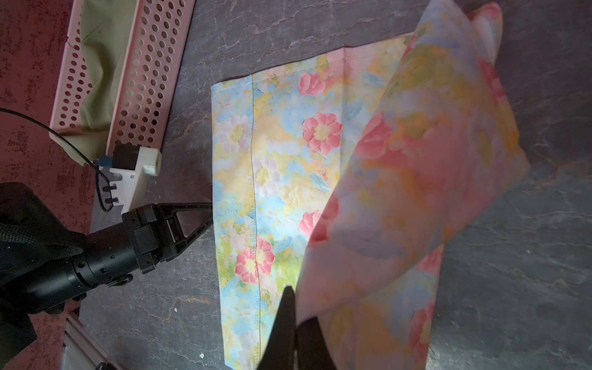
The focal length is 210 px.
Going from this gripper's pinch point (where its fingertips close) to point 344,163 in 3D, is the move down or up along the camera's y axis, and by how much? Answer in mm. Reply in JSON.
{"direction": "up", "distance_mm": 67}

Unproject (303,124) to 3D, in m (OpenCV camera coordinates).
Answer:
(0.013, -0.063, 0.254)

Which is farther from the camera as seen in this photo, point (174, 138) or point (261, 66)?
point (174, 138)

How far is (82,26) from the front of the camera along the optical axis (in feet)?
1.362

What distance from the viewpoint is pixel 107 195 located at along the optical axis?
265mm

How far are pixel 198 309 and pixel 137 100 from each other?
0.323 meters

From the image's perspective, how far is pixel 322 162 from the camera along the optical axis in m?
0.238

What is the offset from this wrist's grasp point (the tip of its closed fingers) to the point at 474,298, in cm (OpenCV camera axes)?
(15.6, 4.4, 8.2)

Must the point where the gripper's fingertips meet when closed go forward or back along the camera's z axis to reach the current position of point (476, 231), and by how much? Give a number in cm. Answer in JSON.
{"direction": "forward", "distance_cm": 8.4}

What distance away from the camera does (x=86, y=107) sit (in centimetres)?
42.8

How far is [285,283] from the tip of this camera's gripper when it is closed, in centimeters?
16.8

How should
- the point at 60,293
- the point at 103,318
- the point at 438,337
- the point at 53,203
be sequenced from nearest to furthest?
the point at 438,337 < the point at 60,293 < the point at 103,318 < the point at 53,203

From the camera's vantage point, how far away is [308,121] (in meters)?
0.252

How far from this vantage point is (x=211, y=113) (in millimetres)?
336

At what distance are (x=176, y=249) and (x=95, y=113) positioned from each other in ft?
1.270

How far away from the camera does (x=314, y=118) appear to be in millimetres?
249

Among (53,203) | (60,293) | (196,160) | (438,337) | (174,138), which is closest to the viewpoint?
(438,337)

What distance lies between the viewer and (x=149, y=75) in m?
0.335

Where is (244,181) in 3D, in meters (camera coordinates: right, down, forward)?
(-0.064, 0.002, 0.281)

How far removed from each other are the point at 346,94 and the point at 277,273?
0.708 feet

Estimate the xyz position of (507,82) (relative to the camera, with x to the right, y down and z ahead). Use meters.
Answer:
(0.182, -0.077, 0.175)

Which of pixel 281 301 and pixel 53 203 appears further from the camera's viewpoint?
pixel 53 203

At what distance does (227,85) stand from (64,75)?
1.267ft

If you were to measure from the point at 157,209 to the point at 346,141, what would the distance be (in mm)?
234

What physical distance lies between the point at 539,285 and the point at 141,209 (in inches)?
14.41

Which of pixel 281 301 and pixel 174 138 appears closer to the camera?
pixel 281 301

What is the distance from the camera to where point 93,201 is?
52.5cm
